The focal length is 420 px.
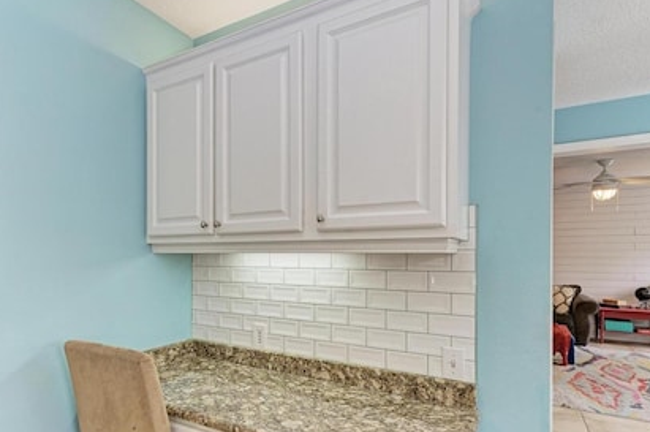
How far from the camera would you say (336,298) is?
6.22 ft

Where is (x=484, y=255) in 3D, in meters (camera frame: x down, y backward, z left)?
(0.15, -1.63, -0.56)

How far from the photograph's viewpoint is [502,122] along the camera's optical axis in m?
1.65

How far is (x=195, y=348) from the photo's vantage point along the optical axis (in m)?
2.21

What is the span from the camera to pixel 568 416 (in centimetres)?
388

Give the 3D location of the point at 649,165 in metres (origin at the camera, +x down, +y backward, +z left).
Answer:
(-0.58, -5.93, -3.92)

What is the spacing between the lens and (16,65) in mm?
1489

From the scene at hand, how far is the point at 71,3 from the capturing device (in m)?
1.73

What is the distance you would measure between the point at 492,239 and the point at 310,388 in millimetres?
924

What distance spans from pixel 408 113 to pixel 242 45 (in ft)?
2.54

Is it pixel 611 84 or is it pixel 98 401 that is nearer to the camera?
pixel 98 401

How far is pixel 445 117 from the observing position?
4.67 ft

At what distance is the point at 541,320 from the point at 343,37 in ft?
3.94

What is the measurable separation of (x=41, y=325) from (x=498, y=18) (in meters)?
2.05

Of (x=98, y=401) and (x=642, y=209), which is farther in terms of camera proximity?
(x=642, y=209)

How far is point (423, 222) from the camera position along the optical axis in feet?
4.68

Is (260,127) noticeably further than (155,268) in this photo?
No

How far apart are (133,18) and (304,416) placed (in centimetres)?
196

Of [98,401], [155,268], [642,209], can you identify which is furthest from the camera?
[642,209]

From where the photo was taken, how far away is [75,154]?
1683 mm

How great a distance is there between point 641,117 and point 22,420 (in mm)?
4648

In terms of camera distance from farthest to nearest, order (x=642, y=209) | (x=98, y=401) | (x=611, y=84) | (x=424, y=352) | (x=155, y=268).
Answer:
1. (x=642, y=209)
2. (x=611, y=84)
3. (x=155, y=268)
4. (x=424, y=352)
5. (x=98, y=401)

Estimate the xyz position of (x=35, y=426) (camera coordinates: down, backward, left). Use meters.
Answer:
(0.80, -1.42, 1.11)
